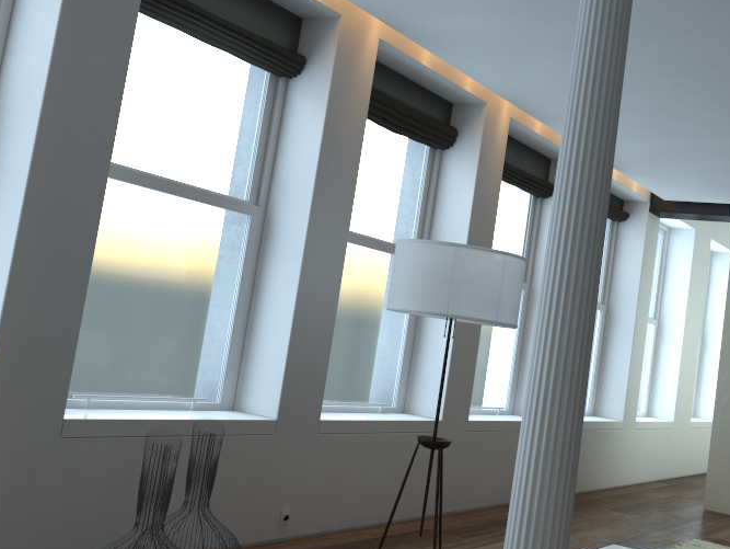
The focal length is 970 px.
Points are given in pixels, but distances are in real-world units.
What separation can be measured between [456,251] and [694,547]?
145 inches

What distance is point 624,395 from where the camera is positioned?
10.1m

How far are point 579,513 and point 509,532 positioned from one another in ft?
18.3

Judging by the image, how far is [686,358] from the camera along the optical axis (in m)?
11.7

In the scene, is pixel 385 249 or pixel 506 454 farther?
pixel 506 454

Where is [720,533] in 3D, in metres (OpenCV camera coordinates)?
(2.95, 2.14, 8.04)

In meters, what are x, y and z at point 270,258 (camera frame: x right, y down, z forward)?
(-0.54, -0.10, 5.62)

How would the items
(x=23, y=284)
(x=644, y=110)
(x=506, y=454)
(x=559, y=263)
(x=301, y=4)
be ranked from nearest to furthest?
(x=559, y=263) → (x=23, y=284) → (x=301, y=4) → (x=644, y=110) → (x=506, y=454)

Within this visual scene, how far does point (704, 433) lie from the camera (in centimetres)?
1265

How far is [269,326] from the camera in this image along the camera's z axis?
556 cm

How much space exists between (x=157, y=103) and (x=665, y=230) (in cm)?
827

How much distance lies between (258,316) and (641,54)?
104 inches

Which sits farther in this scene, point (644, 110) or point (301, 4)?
point (644, 110)

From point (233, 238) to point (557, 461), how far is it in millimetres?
3158

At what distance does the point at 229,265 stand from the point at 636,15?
8.44 ft

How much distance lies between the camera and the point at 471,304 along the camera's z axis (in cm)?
479

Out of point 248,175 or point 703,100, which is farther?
point 703,100

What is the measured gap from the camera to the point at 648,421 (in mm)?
10735

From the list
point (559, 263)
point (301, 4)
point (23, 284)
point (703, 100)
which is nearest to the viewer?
point (559, 263)

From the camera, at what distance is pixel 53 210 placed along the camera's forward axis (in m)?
4.11

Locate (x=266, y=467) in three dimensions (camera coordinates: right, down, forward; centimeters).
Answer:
(-54, 105, 541)

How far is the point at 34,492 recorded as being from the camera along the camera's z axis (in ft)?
13.7

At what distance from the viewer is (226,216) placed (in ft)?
17.8
